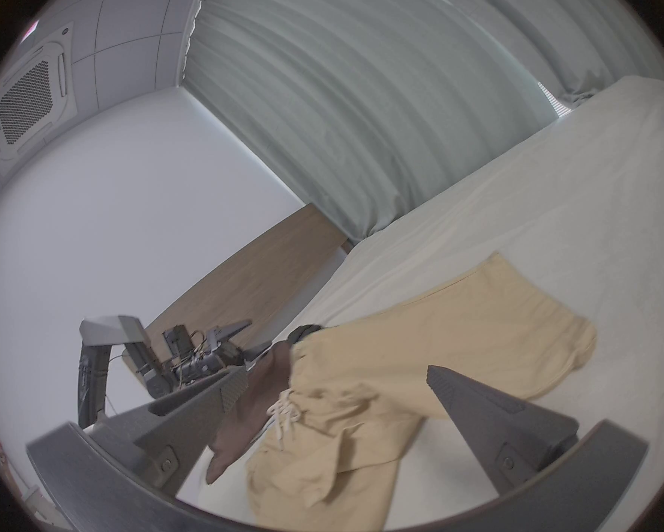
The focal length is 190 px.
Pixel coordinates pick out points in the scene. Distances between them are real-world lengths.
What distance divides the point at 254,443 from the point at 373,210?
1.25m

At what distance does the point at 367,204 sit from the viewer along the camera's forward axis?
1214 mm

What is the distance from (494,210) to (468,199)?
0.692 ft

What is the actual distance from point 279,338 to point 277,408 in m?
0.52

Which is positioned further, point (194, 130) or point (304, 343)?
point (194, 130)

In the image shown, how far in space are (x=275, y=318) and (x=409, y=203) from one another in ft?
3.27

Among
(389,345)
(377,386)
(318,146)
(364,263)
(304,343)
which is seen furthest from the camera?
(318,146)

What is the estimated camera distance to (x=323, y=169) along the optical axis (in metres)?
1.22

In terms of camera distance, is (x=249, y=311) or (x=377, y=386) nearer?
(x=377, y=386)

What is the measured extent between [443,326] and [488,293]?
78 millimetres

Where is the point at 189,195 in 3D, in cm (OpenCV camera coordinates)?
(-90.8, -45.6, 104.1)

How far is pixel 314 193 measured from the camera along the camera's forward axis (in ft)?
4.49

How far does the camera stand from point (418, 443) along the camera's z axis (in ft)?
0.43

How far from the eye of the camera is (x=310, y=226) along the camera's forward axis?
4.401 feet

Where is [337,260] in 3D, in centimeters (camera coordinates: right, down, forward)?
(3.7, -4.0, 138.1)

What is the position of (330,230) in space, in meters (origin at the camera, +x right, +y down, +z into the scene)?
(-0.014, -0.254, 1.400)

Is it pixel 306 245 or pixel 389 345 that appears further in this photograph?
pixel 306 245

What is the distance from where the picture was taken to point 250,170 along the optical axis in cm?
133.6

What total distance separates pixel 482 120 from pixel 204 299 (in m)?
1.55

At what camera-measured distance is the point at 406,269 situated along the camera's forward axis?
19.58 inches

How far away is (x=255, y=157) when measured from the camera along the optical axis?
140.2 centimetres

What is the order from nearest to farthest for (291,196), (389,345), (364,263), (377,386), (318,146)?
(377,386)
(389,345)
(364,263)
(318,146)
(291,196)

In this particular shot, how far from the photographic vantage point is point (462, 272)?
0.31 meters
